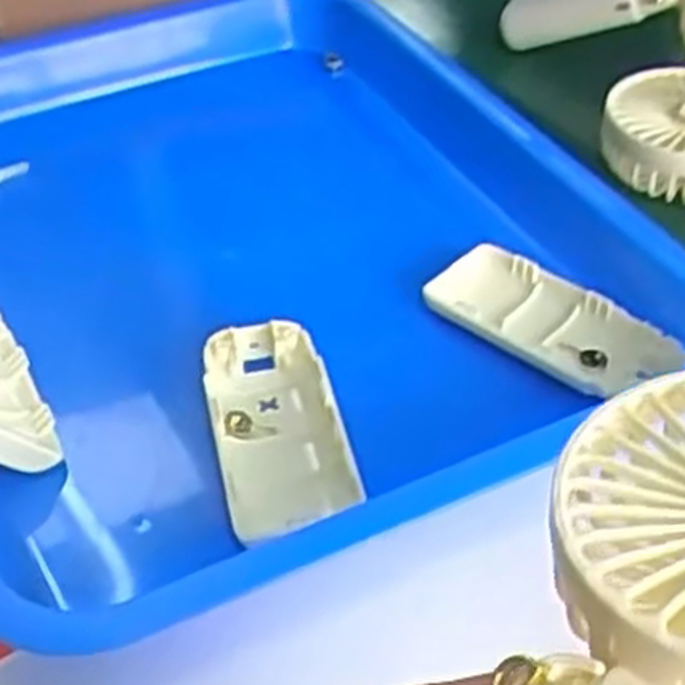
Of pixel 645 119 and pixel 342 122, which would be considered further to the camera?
pixel 342 122

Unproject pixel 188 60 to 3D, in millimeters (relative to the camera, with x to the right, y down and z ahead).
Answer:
(-88, -162, 650)

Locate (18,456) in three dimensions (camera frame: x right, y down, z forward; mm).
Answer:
(-116, 41, 408)

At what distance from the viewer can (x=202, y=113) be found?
26.30 inches

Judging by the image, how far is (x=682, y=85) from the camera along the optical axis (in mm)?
583

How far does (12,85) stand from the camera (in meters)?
0.59

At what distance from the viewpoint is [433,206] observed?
0.60m

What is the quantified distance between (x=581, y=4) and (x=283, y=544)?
0.41 meters

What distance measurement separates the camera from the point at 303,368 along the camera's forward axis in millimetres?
446

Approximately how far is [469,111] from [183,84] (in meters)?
0.19

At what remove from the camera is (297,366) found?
446 millimetres

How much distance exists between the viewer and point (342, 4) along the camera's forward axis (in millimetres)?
608

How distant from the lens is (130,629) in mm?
352

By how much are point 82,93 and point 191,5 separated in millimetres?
80

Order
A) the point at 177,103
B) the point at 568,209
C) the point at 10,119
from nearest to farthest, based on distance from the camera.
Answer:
1. the point at 568,209
2. the point at 10,119
3. the point at 177,103

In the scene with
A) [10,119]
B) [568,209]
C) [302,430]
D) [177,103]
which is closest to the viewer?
[302,430]

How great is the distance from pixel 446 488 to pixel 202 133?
368 mm

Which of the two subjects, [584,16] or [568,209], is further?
[584,16]

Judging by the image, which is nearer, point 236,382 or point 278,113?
point 236,382

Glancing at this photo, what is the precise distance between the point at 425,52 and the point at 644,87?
113 mm

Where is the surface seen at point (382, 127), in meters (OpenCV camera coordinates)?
(0.022, -0.117, 0.618)

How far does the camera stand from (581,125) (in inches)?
26.49
